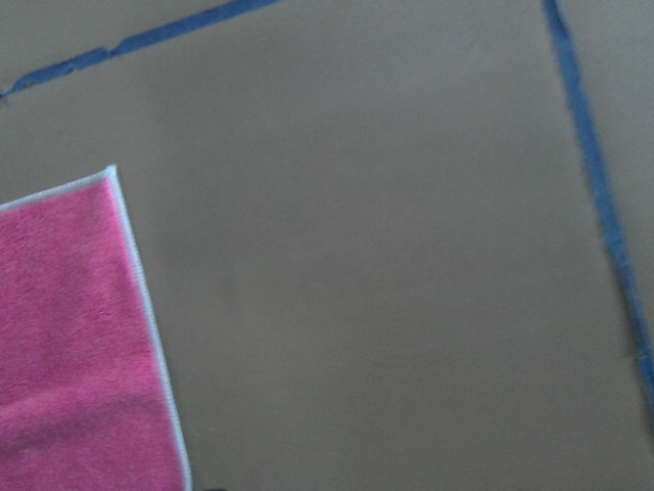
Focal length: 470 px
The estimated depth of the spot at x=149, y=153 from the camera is 309 millimetres.
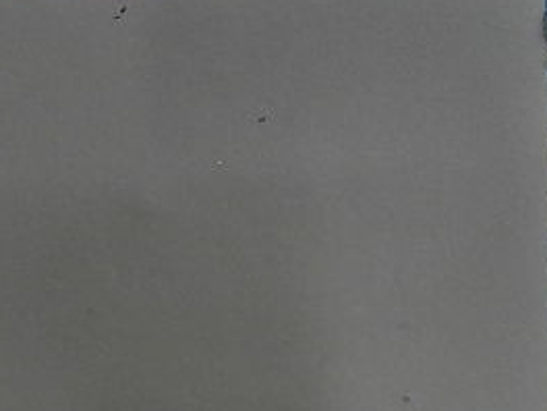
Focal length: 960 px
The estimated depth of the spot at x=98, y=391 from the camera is 365 millimetres.
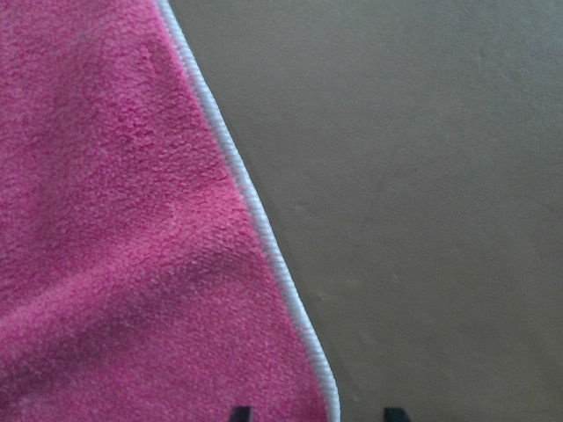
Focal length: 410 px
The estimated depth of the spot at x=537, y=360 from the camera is 152 millimetres.
